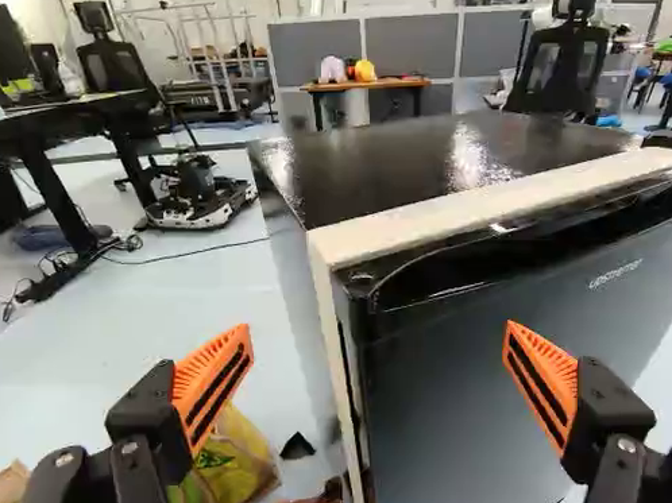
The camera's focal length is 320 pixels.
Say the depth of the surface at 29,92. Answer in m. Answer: Around 1.729 m
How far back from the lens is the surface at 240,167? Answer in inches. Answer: Around 121.4 in
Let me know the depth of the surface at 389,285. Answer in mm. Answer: Around 175 mm
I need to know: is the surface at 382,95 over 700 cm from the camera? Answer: No
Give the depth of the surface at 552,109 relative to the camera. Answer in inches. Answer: Around 63.7 in
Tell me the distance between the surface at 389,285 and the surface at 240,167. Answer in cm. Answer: Around 313.8 cm
